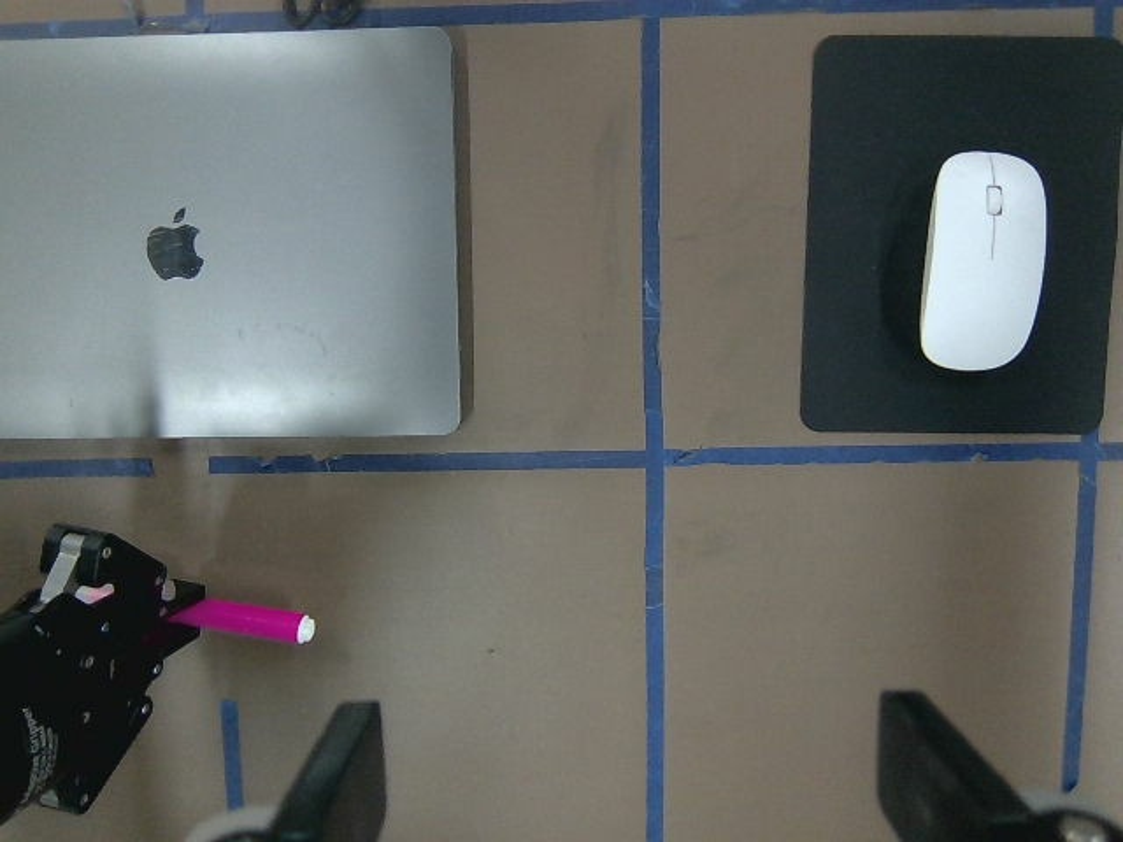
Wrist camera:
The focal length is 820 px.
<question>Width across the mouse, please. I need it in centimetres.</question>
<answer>6.0 cm.</answer>
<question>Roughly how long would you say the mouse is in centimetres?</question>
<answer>11.1 cm.</answer>
